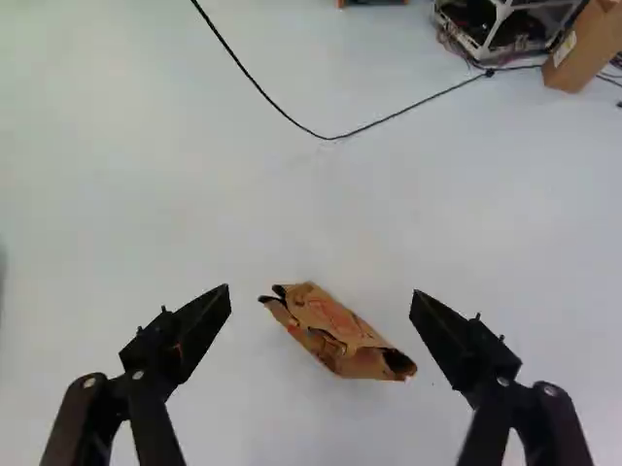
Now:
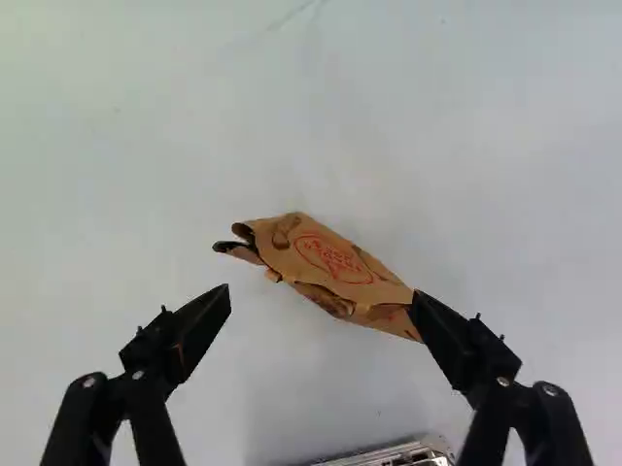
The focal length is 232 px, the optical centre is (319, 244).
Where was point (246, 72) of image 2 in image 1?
[285, 188]
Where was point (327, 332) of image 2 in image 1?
[325, 393]
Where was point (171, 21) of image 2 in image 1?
[240, 154]
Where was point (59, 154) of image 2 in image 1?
[143, 228]
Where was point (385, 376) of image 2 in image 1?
[375, 443]
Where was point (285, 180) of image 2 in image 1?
[303, 261]
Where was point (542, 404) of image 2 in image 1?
on the gripper
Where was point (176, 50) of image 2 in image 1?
[240, 171]
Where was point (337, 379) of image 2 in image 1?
[331, 442]
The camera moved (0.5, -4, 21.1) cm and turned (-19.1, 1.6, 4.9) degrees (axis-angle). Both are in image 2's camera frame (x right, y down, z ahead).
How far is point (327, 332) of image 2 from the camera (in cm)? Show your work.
Same point in image 1: (325, 393)
Lens distortion: small
Corrected for the turn = (325, 393) rotated by (19.1, -1.6, -4.9) degrees = (326, 300)
Parallax in y = 300 - 332 = -32 px
Pixels from centre = 300 - 244 = 56 px
Depth = (focal length * move down - pixels from centre * move ahead) / parallax = (232 * (-4) - 56 * 21.1) / (-32) = (-928 - 1181.6) / (-32) = -2109.6 / (-32) = 65.9 cm
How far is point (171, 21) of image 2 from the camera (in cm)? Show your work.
Same point in image 1: (240, 154)
Lens distortion: too large to triangulate
Estimated depth: about 71.3 cm
